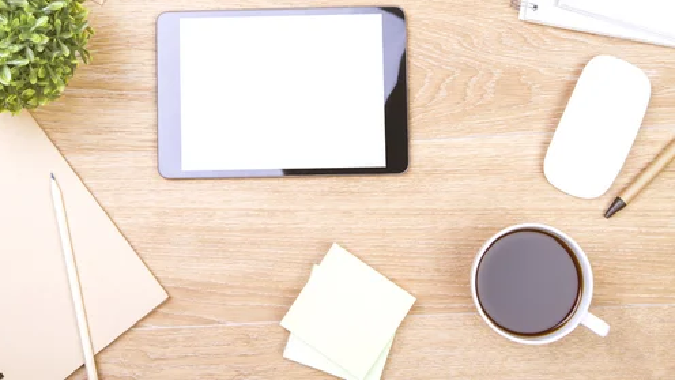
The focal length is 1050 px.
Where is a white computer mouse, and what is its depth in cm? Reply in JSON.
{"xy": [598, 127], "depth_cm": 82.9}
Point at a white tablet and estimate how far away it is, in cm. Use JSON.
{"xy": [282, 91], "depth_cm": 84.7}
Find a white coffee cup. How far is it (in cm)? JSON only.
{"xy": [583, 303], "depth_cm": 78.9}
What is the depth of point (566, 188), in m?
0.836
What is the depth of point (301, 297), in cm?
83.5
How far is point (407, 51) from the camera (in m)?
0.852
